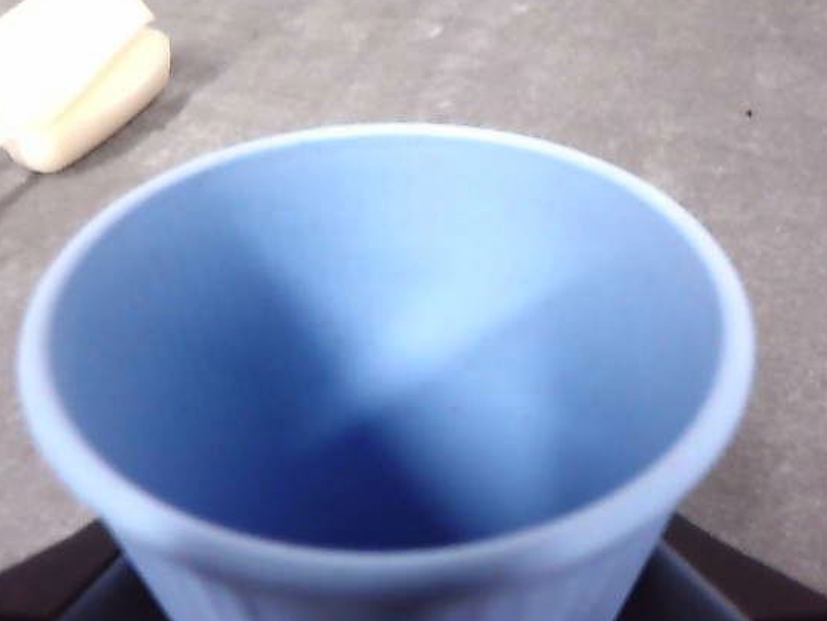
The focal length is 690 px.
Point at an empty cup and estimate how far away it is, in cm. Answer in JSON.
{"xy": [382, 393], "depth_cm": 12.4}
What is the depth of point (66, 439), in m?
0.06
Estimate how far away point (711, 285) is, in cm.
7.3
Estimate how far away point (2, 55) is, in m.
0.26
